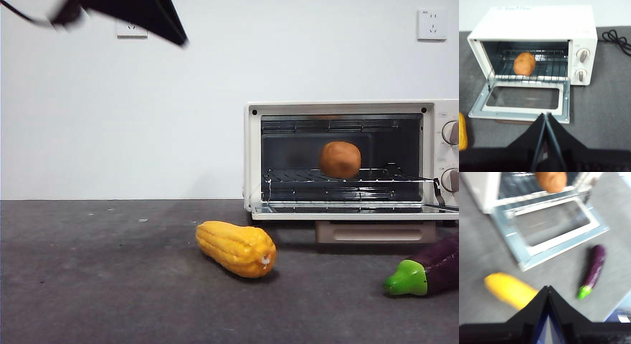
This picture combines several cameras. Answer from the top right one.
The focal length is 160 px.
Q1. Quick one: depth of the potato at <524, 63>? Answer in a sentence.
A1. Seen from the camera, the potato at <524, 63> lies at a depth of 0.490 metres.

Q2. Quick one: depth of the oven at <544, 21>? Answer in a sentence.
A2. In camera coordinates, the oven at <544, 21> has a depth of 0.491 metres.

Q3. What's the depth of the spot at pixel <595, 134> in this frame? Answer in a sentence.
A3. From where the picture was taken, the spot at pixel <595, 134> is about 0.449 metres away.

Q4. Range to the spot at pixel <623, 81>? Answer in a sentence.
A4. The estimated depth of the spot at pixel <623, 81> from the camera is 0.574 metres.

Q5. Distance from camera: which is greater, the spot at pixel <587, 34> or the spot at pixel <510, 44>? Answer in a sentence.
A5. Of the spot at pixel <587, 34> and the spot at pixel <510, 44>, the more distant from the viewpoint is the spot at pixel <510, 44>.

Q6. Guess how far the spot at pixel <487, 133> is from the lens. Answer in a sentence.
A6. Relative to the camera, the spot at pixel <487, 133> sits at a depth of 0.474 metres.

Q7. Under 0.4 metres from the camera, the spot at pixel <493, 55>?
A7. No.

Q8. If I'm looking through this camera, how far away is the spot at pixel <501, 91>? Answer in a sentence.
A8. The spot at pixel <501, 91> lies at roughly 0.584 metres from the camera.

